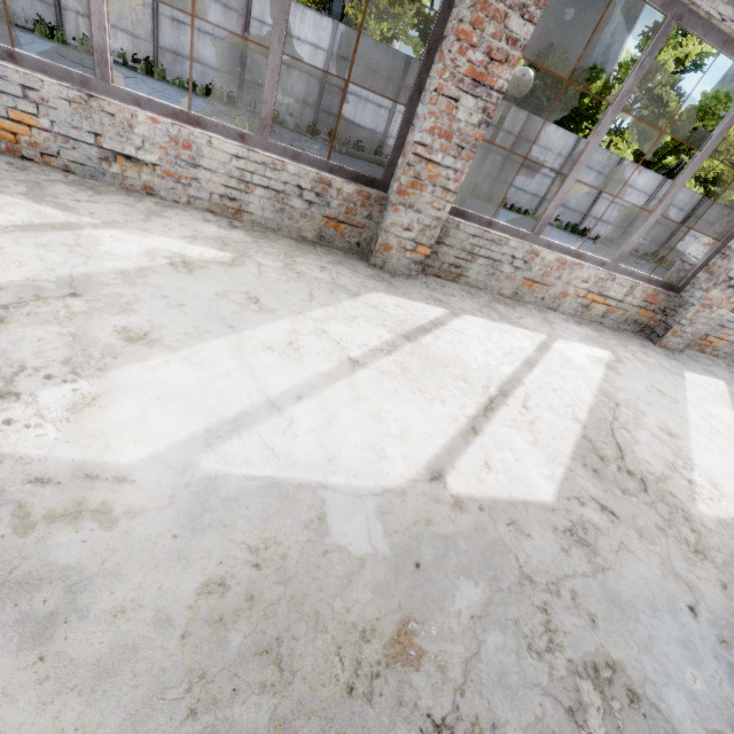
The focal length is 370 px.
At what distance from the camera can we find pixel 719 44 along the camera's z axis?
132 inches

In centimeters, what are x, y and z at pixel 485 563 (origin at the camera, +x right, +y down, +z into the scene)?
(58, 97, 181)

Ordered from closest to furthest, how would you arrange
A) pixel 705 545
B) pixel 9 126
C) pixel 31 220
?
pixel 705 545 < pixel 31 220 < pixel 9 126

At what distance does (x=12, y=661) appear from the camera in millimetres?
1062

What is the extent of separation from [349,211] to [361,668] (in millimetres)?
3722

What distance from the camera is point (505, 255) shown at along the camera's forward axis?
4395mm

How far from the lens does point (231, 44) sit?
45.0 feet

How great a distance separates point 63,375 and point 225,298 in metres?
1.16

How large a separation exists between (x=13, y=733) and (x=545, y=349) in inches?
170

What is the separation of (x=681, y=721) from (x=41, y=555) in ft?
8.59

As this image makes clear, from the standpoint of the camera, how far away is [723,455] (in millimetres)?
3506

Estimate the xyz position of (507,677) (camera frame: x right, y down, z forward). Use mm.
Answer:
(560, 1237, 1463)

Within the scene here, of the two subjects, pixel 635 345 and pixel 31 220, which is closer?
pixel 31 220

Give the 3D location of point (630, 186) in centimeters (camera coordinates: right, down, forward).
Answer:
(1362, -934, 1898)

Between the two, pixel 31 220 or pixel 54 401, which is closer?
pixel 54 401

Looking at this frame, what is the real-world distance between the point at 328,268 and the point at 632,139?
24.5m

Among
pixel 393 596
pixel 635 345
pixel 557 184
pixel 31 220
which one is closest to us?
pixel 393 596

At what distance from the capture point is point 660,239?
69.2 ft

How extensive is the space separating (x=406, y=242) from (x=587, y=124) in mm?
23039

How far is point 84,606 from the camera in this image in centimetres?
120

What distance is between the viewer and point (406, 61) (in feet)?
47.9

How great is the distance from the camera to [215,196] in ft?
11.9

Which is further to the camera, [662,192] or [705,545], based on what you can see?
[662,192]
